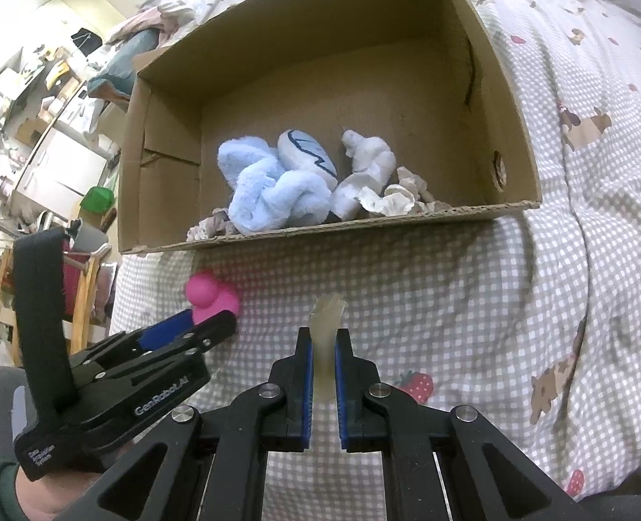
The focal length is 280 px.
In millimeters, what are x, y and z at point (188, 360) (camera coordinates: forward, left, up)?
(119, 65, -48)

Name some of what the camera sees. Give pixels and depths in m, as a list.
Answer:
- light blue plush (272, 189): 0.156 m
- box (326, 227): 0.125 m
- checked bedcover (484, 298): 0.143 m
- green cup (96, 200): 1.528 m

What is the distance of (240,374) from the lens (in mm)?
199

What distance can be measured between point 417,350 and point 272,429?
0.378 feet

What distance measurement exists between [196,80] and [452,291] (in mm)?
303

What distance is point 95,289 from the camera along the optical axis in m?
1.18

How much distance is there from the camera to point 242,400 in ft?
0.23

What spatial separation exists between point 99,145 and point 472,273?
317.4 cm

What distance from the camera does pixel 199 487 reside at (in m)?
0.05

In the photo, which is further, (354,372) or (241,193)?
(241,193)

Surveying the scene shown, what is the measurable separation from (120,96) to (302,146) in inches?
20.91

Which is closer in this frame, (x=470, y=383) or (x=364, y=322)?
(x=470, y=383)

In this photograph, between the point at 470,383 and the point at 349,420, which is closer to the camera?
the point at 349,420

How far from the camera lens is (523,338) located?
0.12m

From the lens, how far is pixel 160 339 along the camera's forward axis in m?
0.18

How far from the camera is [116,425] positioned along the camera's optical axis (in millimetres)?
77

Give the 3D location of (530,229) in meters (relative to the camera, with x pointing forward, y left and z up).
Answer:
(0.136, -0.130, 0.020)

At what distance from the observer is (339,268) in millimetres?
190
